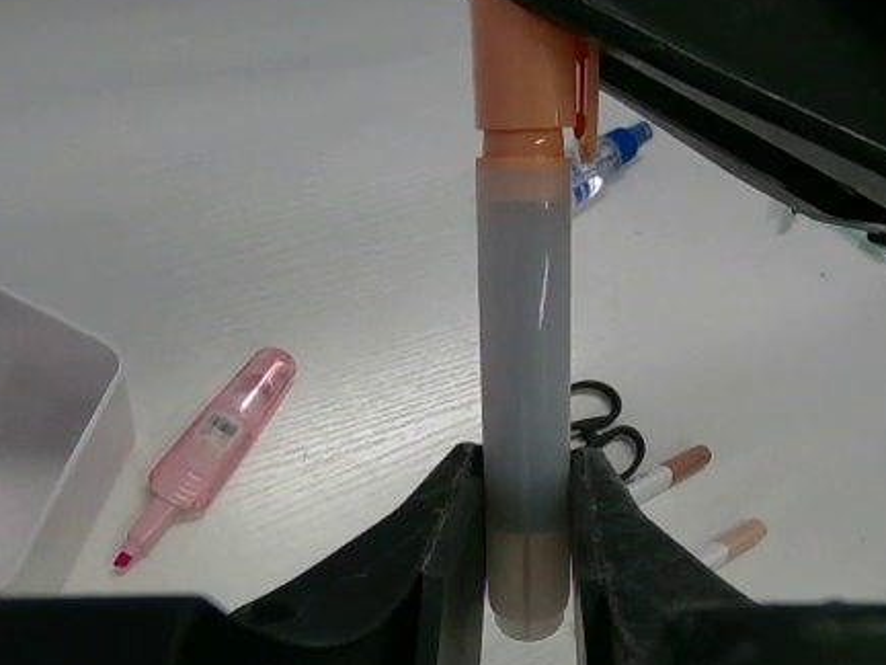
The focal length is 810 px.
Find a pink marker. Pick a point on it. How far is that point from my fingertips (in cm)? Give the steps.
Where the fingertips would meet: pixel (530, 462), depth ≈ 14.9 cm
Pink marker: pixel (193, 471), depth ≈ 34.1 cm
Forward = object depth − fingertip depth = 34.1 − 14.9 = 19.2 cm
Right of the fingertips ≈ -15.1 cm
Down from the fingertips ≈ 2.5 cm
Total distance = √(forward² + right² + down²) = √(19.2² + (-15.1)² + 2.5²) = 24.6 cm
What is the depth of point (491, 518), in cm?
10.6
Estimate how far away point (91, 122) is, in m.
0.405
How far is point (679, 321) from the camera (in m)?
0.487
